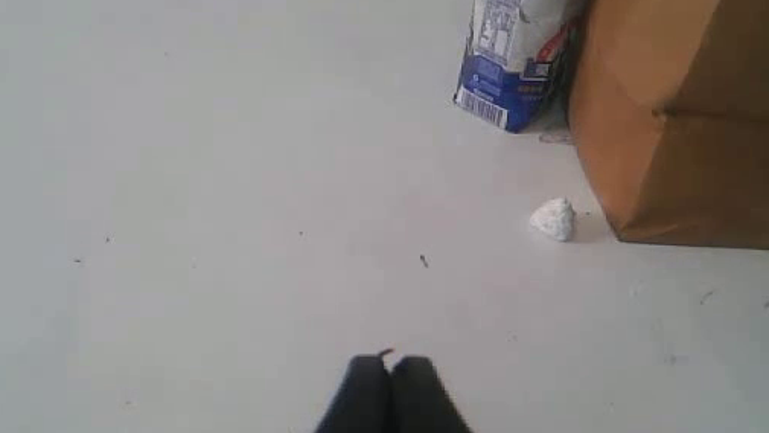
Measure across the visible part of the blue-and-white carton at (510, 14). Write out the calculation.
Physical size ≈ 5.2 cm
Opposite edges: (474, 6), (576, 31)
Size in pixels = √((576 - 474)² + (31 - 6)²) = 105 px
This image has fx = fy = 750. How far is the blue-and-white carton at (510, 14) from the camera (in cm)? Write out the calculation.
Distance from the camera = focal length × physical size / size in pixels = 750 × 5.2 / 105 = 37.1 cm
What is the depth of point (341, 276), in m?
0.314
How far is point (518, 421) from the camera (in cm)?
27.0
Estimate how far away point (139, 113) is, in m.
0.386
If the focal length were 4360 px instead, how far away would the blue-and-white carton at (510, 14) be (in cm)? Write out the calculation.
Distance from the camera = focal length × physical size / size in pixels = 4360 × 5.2 / 105 = 215.9 cm
